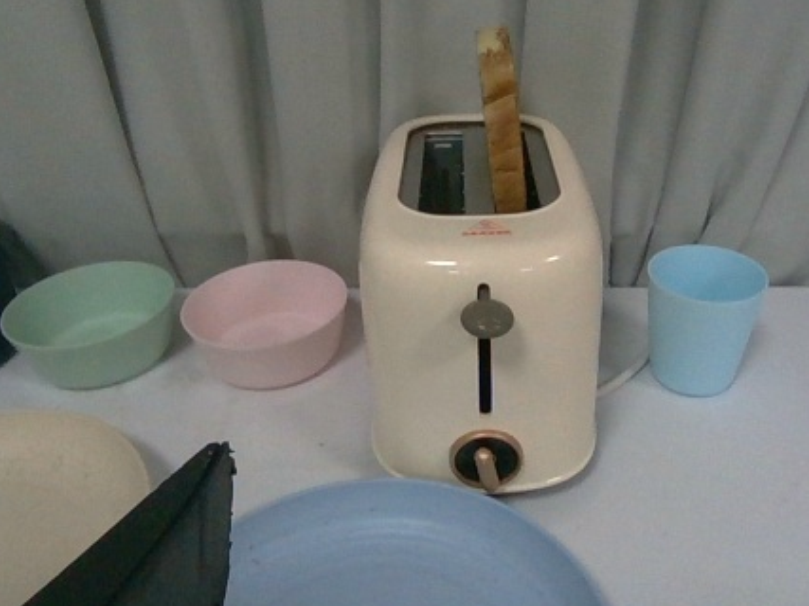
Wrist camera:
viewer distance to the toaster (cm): 35.4
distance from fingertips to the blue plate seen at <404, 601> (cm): 30.5
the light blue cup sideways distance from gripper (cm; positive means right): 14.8
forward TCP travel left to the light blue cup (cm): 31.9
